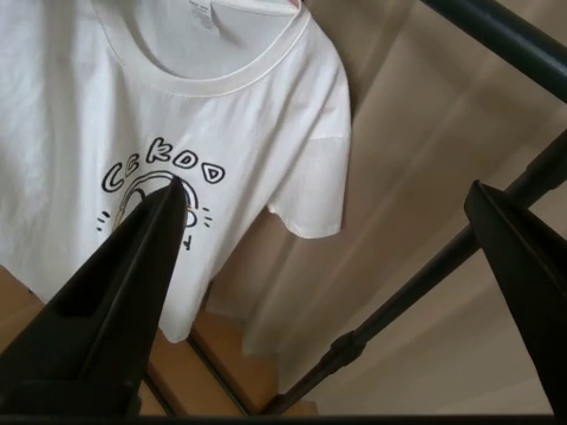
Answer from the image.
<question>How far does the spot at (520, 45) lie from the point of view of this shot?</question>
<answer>about 7.7 inches</answer>
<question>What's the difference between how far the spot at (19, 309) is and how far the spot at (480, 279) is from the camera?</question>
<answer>about 22.1 inches</answer>
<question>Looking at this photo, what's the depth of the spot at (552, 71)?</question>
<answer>about 7.6 inches</answer>
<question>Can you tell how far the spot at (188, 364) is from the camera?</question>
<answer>about 45.5 inches</answer>
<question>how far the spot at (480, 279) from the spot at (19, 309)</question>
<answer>about 47.8 inches</answer>
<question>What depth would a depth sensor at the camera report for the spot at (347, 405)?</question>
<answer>about 41.4 inches</answer>
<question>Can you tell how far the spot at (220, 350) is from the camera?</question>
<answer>about 47.6 inches</answer>
